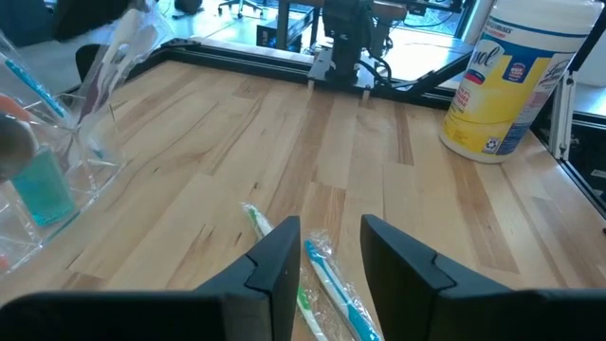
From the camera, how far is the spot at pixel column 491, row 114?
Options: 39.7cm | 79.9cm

39.7cm

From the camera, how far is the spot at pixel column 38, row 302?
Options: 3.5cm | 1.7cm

3.5cm

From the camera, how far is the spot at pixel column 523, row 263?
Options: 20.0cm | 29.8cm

29.8cm

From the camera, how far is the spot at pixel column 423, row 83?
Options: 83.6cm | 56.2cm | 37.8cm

56.2cm

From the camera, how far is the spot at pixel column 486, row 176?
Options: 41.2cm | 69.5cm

41.2cm

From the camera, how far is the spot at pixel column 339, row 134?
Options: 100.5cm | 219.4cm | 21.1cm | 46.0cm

46.0cm

